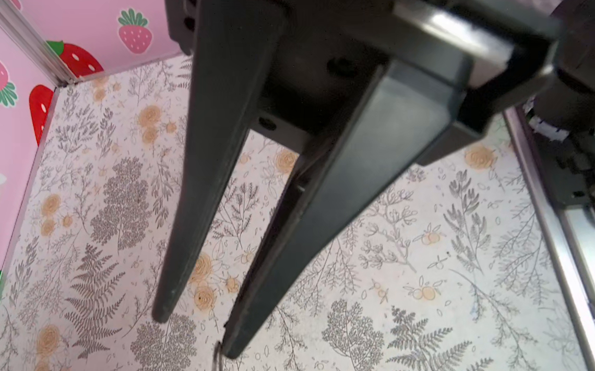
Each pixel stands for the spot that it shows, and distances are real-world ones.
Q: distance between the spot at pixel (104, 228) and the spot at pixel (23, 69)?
39.0 centimetres.
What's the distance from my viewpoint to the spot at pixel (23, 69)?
60.7 centimetres.
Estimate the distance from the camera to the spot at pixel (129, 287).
43.2 centimetres.
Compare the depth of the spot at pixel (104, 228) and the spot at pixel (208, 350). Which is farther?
The spot at pixel (104, 228).
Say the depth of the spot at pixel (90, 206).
50.5 centimetres.
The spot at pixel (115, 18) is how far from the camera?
62.5 centimetres.
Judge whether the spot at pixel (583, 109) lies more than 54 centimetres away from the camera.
No.
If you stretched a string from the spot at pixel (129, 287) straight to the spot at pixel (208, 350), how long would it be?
14.3 centimetres.
